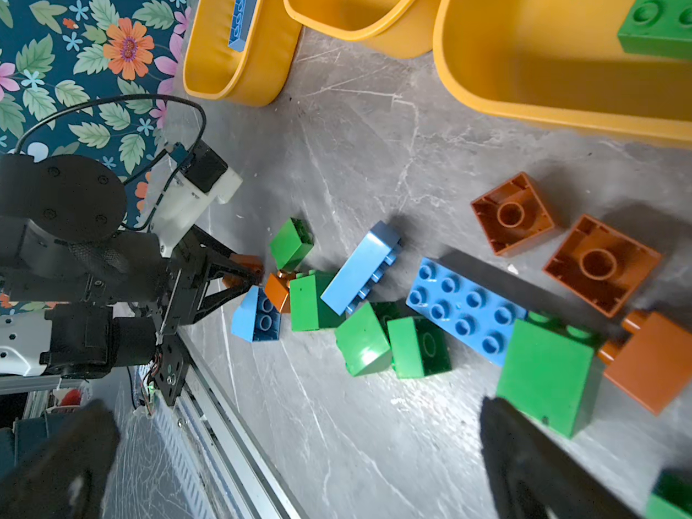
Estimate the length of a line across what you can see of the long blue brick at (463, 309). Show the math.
Physical size ≈ 3.0 cm
Opposite edges: (451, 334), (477, 284)
Apparent size = sqrt((477 - 451)^2 + (334 - 284)^2) = 56 px
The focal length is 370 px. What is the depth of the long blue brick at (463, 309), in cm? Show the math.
Distance = focal length * physical size / apparent size = 370 * 3.0 / 56 = 19.8 cm
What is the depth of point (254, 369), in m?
0.377
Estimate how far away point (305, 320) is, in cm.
28.7
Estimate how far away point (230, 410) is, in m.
0.394
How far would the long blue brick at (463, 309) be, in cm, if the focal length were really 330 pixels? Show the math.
Distance = focal length * physical size / apparent size = 330 * 3.0 / 56 = 17.7 cm
